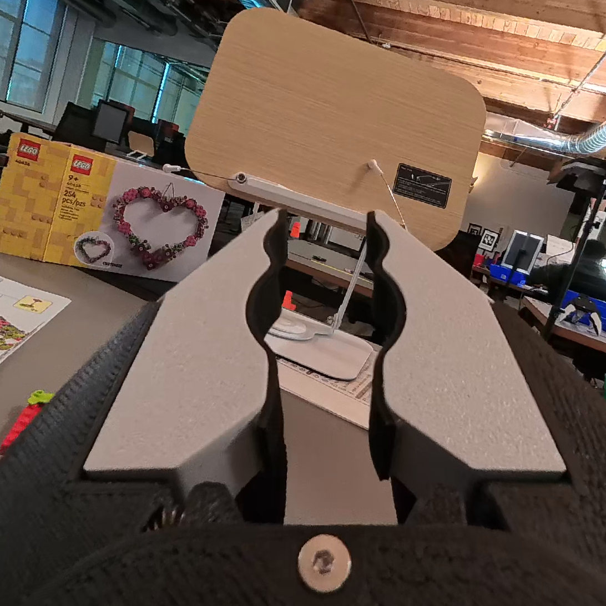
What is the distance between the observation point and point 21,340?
0.363 metres

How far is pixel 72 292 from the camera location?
488 millimetres

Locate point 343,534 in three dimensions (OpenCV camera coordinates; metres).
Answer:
(0.005, 0.027, 0.056)

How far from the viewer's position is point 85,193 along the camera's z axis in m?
0.537

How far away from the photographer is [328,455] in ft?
1.117

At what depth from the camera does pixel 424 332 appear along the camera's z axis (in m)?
0.087

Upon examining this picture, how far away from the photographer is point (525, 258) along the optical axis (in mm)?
3327

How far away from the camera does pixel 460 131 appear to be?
533mm

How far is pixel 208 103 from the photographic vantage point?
0.507 metres

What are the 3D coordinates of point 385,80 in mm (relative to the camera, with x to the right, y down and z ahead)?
(106, -281, 526)

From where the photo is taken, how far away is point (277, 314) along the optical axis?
0.114 metres

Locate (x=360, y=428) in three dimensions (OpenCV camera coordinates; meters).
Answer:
(0.052, 0.104, 0.394)

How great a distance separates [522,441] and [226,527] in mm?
44
